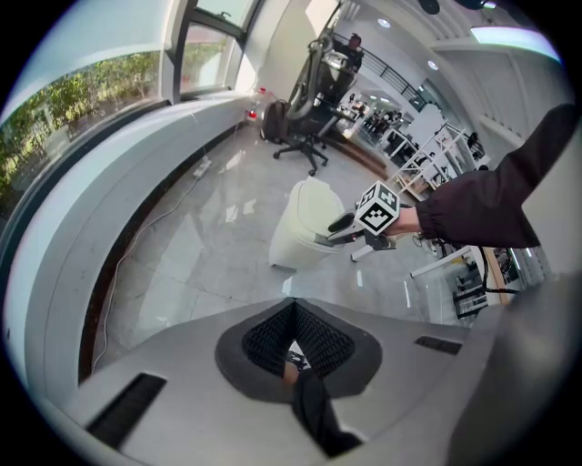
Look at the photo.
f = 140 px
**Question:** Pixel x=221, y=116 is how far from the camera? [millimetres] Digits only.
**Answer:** 859

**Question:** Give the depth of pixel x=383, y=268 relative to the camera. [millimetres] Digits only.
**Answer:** 1027

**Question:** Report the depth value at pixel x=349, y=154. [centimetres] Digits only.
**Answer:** 208.0

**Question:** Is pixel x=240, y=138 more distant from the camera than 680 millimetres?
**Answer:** Yes

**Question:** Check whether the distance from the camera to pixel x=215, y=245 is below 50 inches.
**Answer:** Yes

